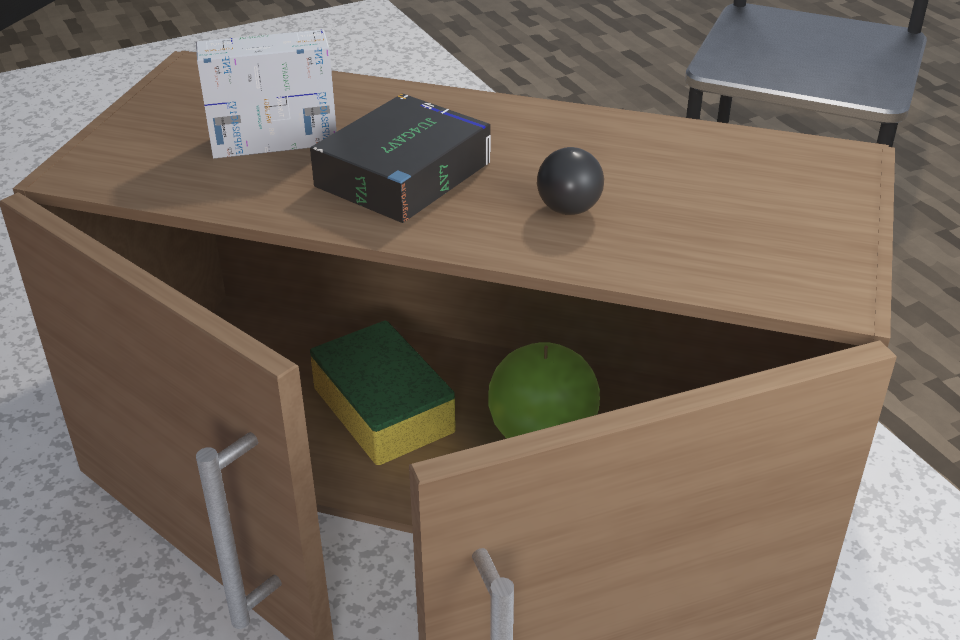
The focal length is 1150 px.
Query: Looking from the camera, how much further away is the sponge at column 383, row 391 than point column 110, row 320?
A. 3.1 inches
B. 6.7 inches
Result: B.
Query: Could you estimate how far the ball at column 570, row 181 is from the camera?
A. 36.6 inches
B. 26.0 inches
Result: B.
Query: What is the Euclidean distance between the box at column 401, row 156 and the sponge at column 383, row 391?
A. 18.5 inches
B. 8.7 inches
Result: B.
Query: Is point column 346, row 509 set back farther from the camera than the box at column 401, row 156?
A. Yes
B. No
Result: A.
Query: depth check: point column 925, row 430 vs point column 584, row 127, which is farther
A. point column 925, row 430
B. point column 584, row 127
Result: A.
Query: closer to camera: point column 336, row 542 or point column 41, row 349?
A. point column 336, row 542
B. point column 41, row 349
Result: A.
